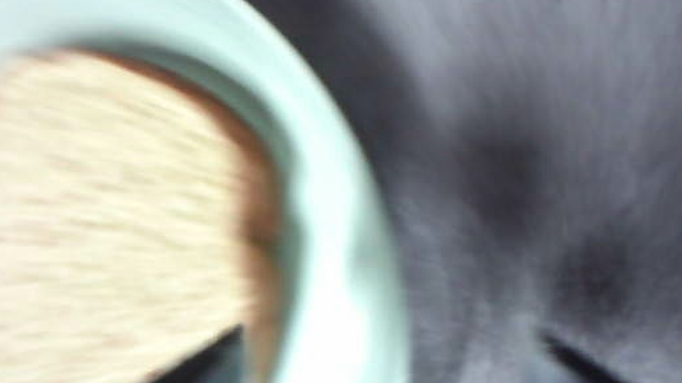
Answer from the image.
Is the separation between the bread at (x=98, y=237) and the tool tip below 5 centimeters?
no

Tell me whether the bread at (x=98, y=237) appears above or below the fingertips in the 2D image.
above

